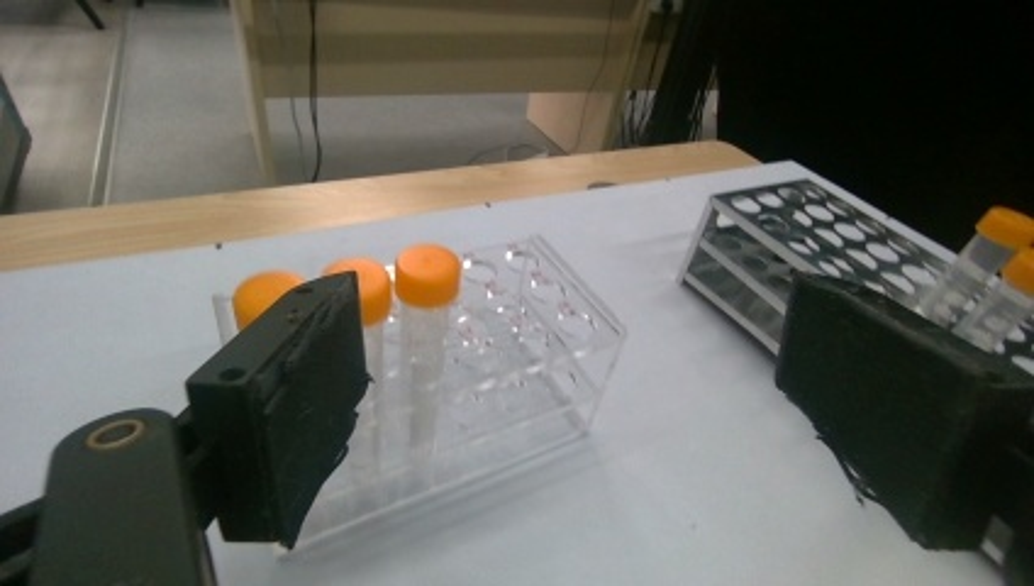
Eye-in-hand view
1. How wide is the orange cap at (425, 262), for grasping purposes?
2.0 centimetres
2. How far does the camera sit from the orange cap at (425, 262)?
16.7 centimetres
